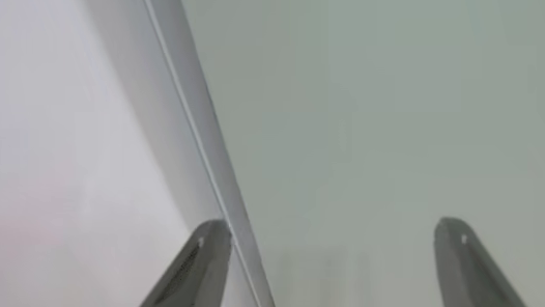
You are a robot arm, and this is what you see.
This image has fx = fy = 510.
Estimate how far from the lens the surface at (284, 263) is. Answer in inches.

~13.5 inches.

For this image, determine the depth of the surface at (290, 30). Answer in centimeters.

~23.1 centimeters.

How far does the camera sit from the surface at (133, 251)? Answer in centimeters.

~32.8 centimeters.

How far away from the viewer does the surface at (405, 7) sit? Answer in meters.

~0.217 meters.

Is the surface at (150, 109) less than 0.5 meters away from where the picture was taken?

Yes.

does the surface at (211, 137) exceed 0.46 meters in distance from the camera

No.

